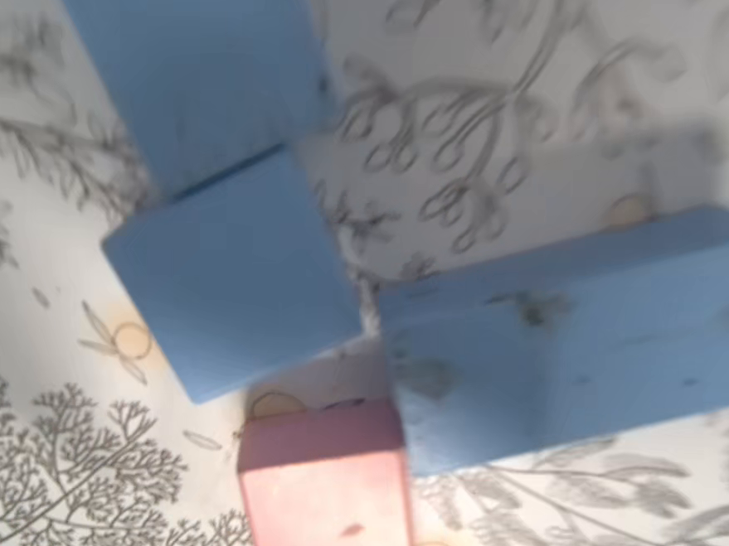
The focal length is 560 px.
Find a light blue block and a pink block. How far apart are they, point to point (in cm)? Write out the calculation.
Light blue block: at (225, 262), depth ≈ 8.2 cm
Pink block: at (319, 461), depth ≈ 9.6 cm
Gap across the image ≈ 3.4 cm
Depth gap = 9.6 - 8.2 = 1.4 cm
Straight-line distance = √(gap across the image² + depth gap²) = √(3.4² + 1.4²) = 3.7 cm
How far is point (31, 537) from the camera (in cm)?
11.8
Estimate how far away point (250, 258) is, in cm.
8.2
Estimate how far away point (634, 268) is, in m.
0.084
